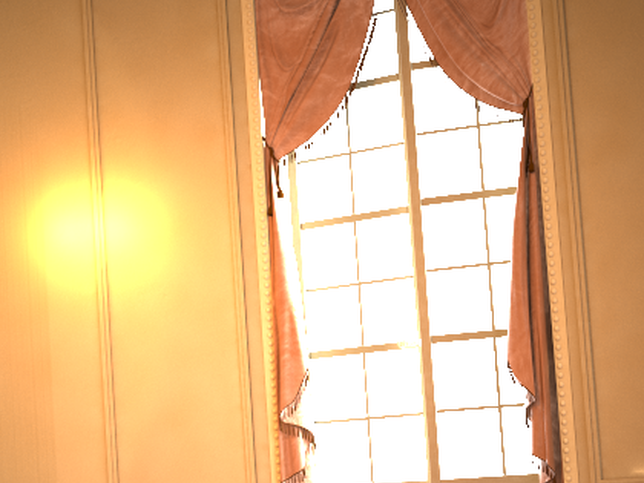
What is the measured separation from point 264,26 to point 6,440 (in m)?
2.28

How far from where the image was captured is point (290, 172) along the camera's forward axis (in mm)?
6599

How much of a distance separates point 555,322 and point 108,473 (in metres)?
2.17

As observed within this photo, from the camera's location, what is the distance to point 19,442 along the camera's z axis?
6.26m

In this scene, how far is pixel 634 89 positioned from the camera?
218 inches

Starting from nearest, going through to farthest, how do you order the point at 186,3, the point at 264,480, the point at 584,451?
the point at 584,451 → the point at 264,480 → the point at 186,3

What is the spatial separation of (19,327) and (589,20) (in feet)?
9.51

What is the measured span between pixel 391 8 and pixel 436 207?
1.00 meters

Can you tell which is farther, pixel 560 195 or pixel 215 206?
pixel 215 206

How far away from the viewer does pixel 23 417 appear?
20.6 feet

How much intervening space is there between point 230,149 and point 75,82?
0.84 metres

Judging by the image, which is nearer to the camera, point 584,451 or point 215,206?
point 584,451

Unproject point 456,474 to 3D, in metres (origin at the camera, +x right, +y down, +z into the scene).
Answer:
(0.59, 1.03, 5.95)

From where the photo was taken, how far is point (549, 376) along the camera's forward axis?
5.76 m

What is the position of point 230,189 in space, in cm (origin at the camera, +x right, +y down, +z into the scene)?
(-43, -24, 639)

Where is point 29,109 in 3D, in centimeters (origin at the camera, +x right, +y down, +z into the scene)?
(-139, -62, 654)

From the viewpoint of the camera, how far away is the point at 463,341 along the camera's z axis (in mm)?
6033

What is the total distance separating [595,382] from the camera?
552cm

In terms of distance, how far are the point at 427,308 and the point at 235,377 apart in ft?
3.10

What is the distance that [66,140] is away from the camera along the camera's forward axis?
653cm

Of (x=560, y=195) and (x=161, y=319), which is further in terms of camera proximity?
(x=161, y=319)

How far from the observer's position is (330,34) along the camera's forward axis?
6337 millimetres

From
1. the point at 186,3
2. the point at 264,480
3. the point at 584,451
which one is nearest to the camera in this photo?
the point at 584,451
